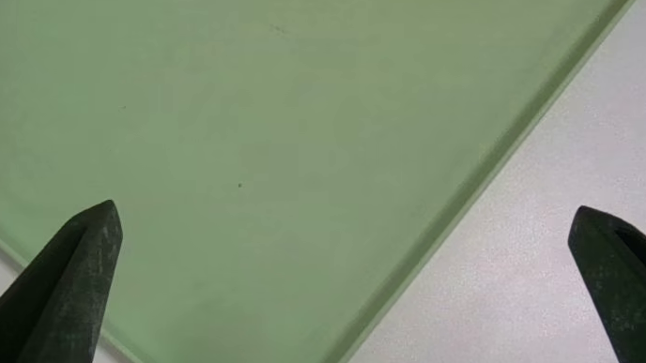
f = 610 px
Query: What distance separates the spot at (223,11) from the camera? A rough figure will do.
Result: Roughly 30 cm
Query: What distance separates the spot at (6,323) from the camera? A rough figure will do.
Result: Roughly 8 cm
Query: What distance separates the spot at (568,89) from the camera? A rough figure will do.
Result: Roughly 31 cm
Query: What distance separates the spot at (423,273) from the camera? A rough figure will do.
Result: Roughly 28 cm
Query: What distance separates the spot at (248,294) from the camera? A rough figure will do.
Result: Roughly 27 cm
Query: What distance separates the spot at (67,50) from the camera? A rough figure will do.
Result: Roughly 29 cm
